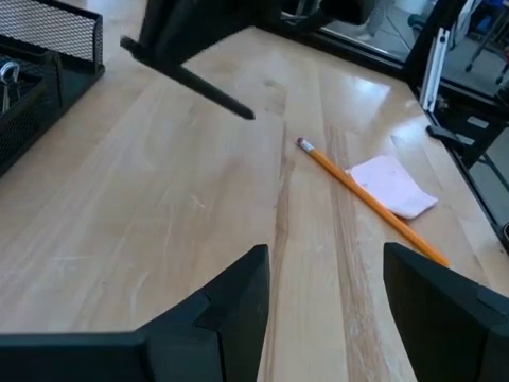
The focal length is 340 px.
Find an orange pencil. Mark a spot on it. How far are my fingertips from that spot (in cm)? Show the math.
Where the fingertips would meet: at (324, 254), depth ≈ 11.0 cm
Orange pencil: at (415, 239), depth ≈ 28.3 cm
Ahead = object depth - fingertip depth = 28.3 - 11.0 = 17.3 cm
Right of the fingertips ≈ 9.1 cm
Down from the fingertips ≈ 1.8 cm
Distance = √(ahead² + right² + down²) = √(17.3² + 9.1² + 1.8²) = 19.6 cm
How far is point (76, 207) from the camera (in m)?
0.20
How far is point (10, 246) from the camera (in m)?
0.17
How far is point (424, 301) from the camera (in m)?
0.08
